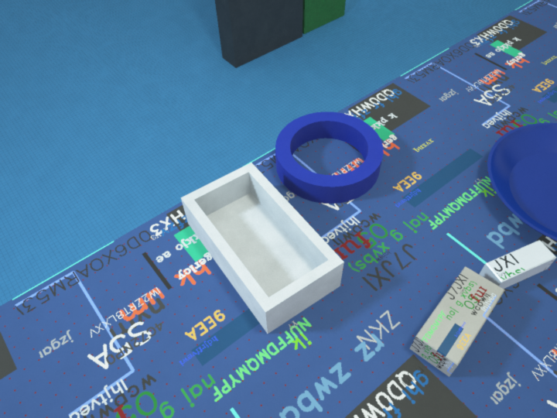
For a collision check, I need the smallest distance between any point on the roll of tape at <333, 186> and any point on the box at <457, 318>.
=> 11.6 cm.
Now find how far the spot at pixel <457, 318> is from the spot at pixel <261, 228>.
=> 17.4 cm.
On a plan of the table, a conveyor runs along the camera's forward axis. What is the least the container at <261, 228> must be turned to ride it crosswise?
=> 55°.
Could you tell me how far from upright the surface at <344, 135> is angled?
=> 0°.
